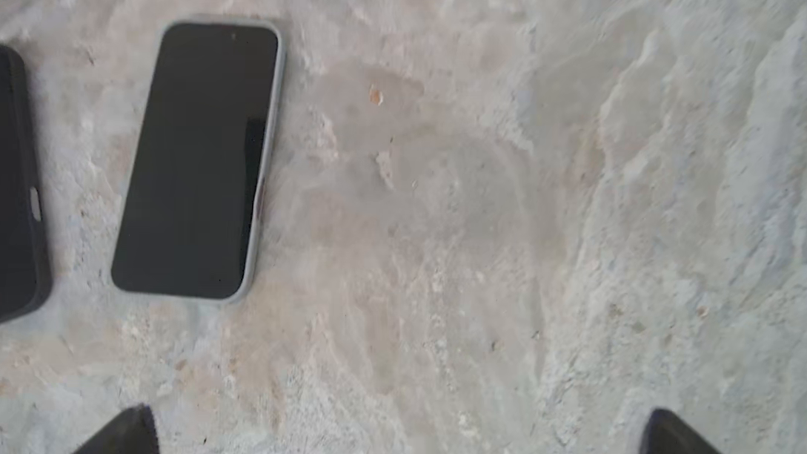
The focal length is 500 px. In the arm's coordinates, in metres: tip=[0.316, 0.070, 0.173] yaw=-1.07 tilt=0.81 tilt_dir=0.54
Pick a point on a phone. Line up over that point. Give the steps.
Phone: at (186, 245)
Spot straight below the gripper: (395, 384)
Gap right in the picture ≈ -0.108 m
Gap up in the picture ≈ 0.065 m
Picture right, in the arm's axes = (cos(yaw), sin(yaw)) = (cos(-1.07), sin(-1.07)) = (0.480, -0.877)
Picture up, in the arm's axes = (-sin(yaw), cos(yaw)) = (0.877, 0.480)
Move = gap right × picture right + gap up × picture up = -0.108 × (0.480, -0.877) + 0.065 × (0.877, 0.480) = (0.005, 0.126) m
Target = tip + move = (0.316, 0.070) + (0.005, 0.126) = (0.321, 0.196) m
Length of the move = √(0.005² + 0.126²) = 0.126 m
Lined up before the move (within 0.02 m)? 0.126 ≥ 0.02, so no
